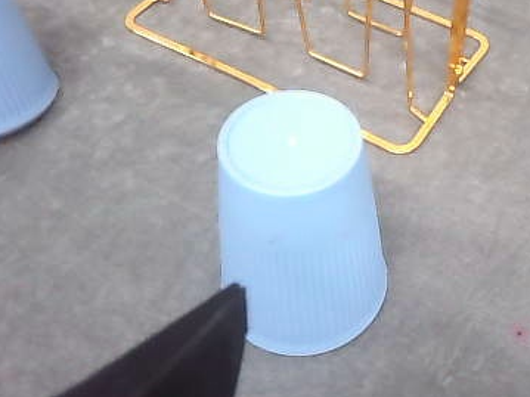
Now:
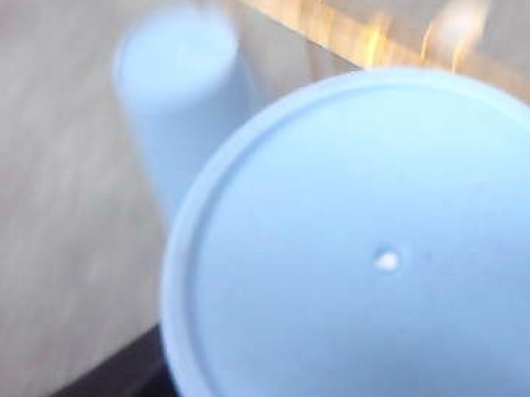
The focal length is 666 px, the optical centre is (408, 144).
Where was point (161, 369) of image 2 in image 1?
on the gripper
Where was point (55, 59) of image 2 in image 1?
out of view
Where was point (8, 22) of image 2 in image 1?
out of view
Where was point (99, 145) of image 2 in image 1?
out of view
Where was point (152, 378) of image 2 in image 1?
on the gripper
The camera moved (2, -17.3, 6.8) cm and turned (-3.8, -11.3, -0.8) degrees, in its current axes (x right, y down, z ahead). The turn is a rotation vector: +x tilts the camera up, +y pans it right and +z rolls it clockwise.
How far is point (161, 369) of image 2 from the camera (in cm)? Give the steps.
Same point in image 1: it moves with the camera, so can't triangulate
Estimated depth ≈ 9.1 cm
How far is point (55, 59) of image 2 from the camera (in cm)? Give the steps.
Same point in image 1: out of view, so can't triangulate
Estimated depth ≈ 52.9 cm
